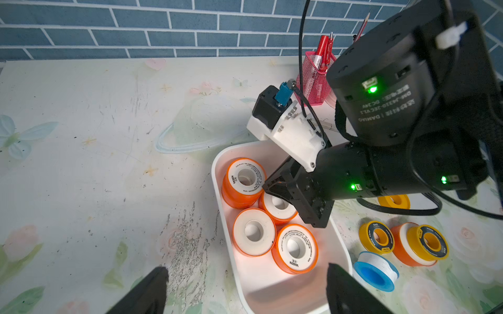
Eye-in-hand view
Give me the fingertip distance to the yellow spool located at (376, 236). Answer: approximately 35.0 centimetres
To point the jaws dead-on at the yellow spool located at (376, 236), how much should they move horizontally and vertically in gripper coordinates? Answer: right: 24.7 centimetres / down: 17.1 centimetres
